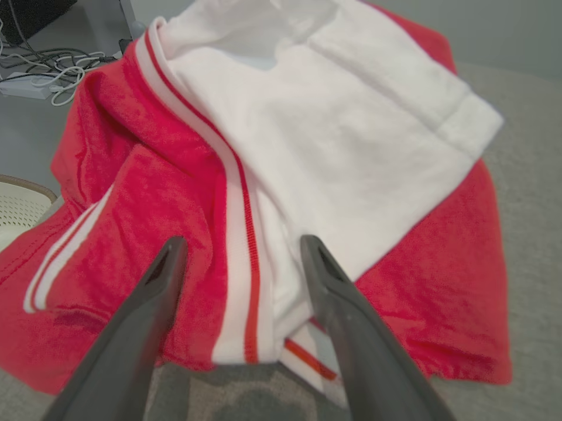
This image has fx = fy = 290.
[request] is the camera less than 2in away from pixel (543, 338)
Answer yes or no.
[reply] No
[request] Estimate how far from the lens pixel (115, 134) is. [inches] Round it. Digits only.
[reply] 5
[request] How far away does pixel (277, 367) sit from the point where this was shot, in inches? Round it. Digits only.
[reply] 4
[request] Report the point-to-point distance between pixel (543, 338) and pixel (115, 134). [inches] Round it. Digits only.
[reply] 8
